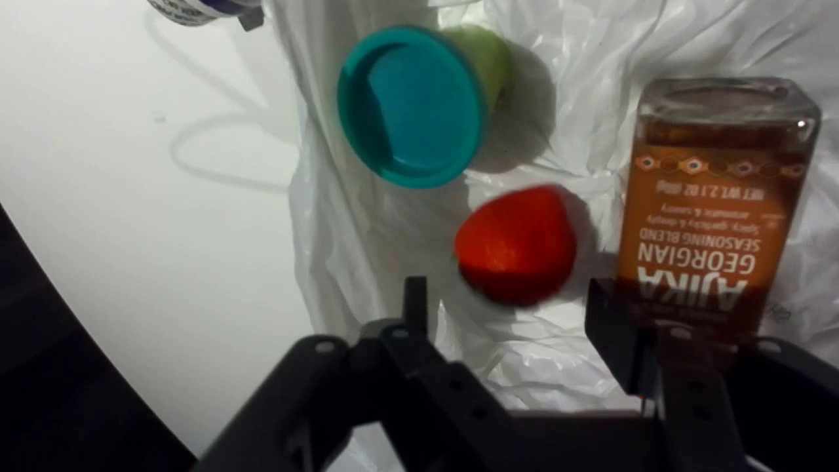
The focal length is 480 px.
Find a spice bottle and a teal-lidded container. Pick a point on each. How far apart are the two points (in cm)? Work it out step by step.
Spice bottle: at (705, 216), depth ≈ 13.2 cm
Teal-lidded container: at (413, 109), depth ≈ 15.5 cm
Difference across the image ≈ 8.8 cm
Depth difference = 15.5 - 13.2 = 2.3 cm
Distance = sqrt(difference across the image^2 + depth difference^2) = sqrt(8.8^2 + 2.3^2) = 9.1 cm
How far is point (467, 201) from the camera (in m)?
0.204
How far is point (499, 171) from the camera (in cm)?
20.3
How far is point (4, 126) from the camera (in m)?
0.405
